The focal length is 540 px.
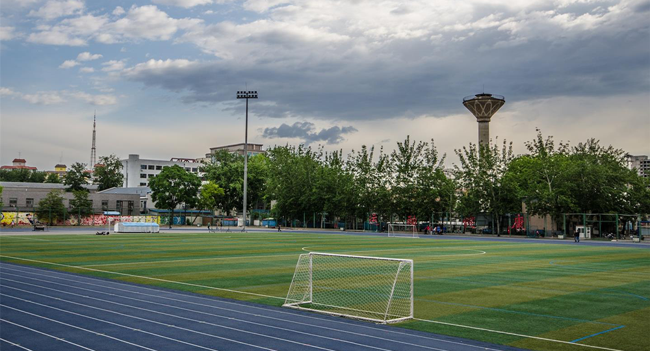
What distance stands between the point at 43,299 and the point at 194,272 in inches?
315

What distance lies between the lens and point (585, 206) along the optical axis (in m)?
65.6

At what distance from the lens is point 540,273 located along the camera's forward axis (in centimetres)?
2383

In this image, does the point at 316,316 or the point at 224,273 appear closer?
the point at 316,316

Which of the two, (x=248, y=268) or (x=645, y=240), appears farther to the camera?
(x=645, y=240)

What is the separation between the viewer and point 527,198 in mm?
68062

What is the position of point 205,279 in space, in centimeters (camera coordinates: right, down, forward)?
(-453, 394, 2042)

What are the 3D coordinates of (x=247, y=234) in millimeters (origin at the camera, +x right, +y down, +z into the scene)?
(-9165, 7018, 63812)

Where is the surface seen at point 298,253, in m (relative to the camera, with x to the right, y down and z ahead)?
(-1.72, 4.95, 34.47)

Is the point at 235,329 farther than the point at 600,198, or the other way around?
the point at 600,198

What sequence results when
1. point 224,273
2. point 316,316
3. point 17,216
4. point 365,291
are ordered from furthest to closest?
1. point 17,216
2. point 224,273
3. point 365,291
4. point 316,316

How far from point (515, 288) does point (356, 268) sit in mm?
7318

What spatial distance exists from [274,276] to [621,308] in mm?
12257

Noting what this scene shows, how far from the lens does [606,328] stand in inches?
496

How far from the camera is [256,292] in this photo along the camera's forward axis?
17500 millimetres

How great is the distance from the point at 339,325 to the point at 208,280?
29.5 ft

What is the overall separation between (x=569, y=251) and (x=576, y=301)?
2432cm

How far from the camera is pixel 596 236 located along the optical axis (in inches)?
2506

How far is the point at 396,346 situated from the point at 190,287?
9683 mm

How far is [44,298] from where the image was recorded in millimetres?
15383

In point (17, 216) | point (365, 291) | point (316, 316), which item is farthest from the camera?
point (17, 216)

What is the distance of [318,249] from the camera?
3859 cm

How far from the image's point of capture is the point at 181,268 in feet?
79.5
